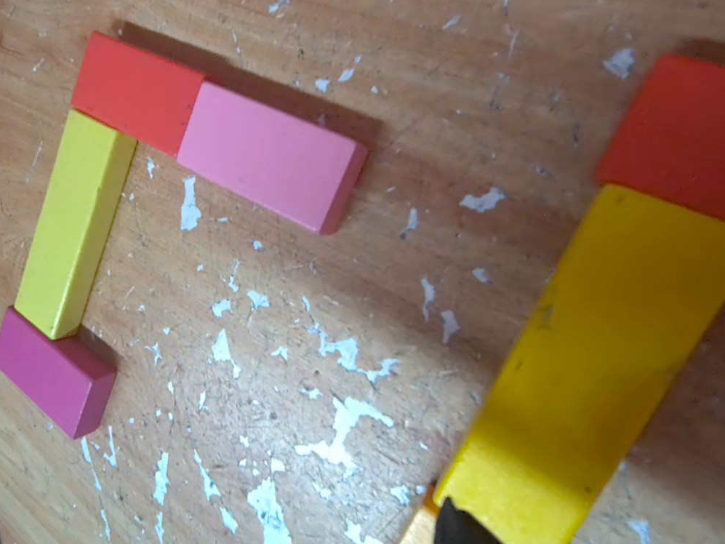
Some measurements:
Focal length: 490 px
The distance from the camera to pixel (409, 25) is 16.2 centimeters.
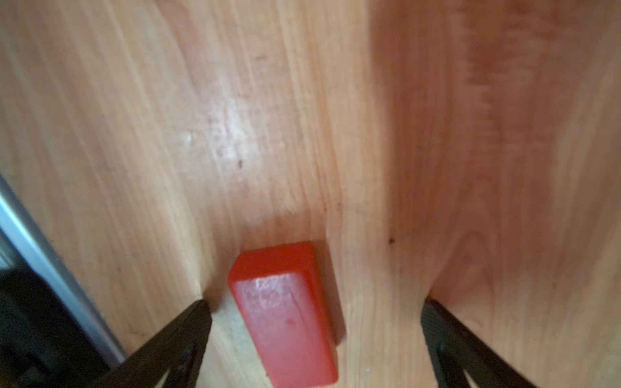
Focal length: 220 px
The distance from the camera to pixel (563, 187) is 7.3 centimeters.
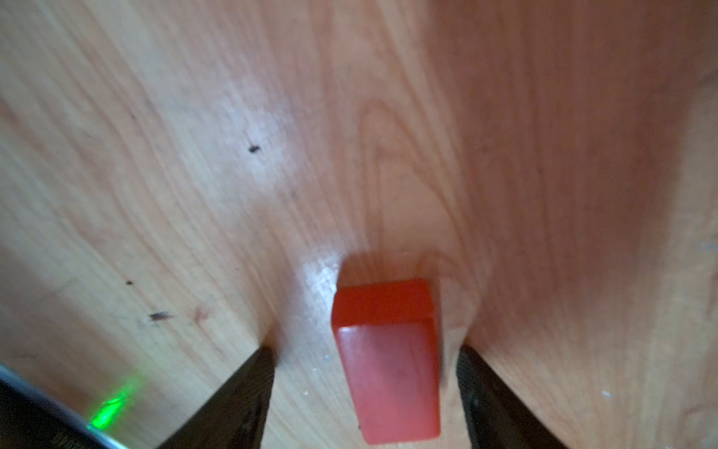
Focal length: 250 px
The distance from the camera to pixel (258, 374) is 8.4 centimeters.
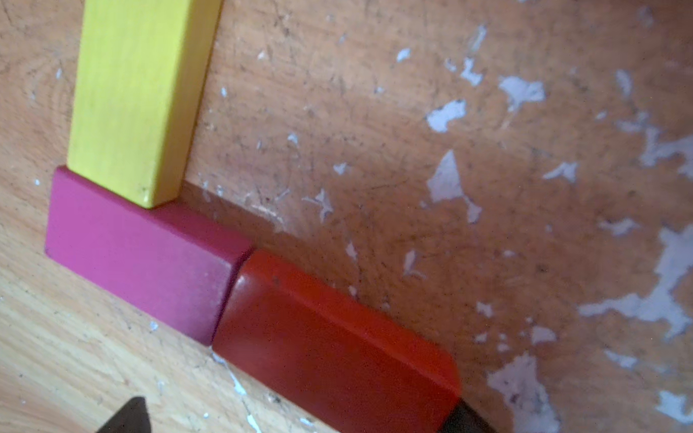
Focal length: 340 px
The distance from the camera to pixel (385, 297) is 9.8 centimeters.
